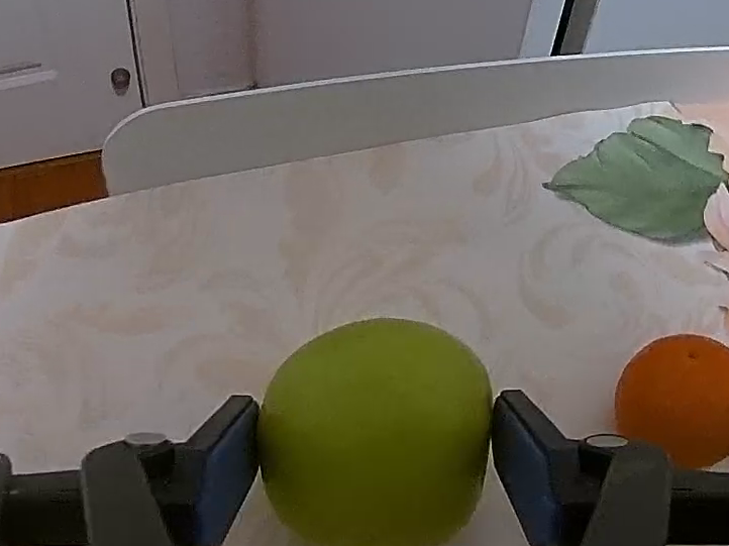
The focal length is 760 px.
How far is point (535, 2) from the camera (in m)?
0.310
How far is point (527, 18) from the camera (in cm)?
31.7
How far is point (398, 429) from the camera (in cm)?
13.0
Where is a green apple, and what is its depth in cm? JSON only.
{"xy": [373, 434], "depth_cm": 12.9}
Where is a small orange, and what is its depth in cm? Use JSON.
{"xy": [684, 399], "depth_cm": 16.8}
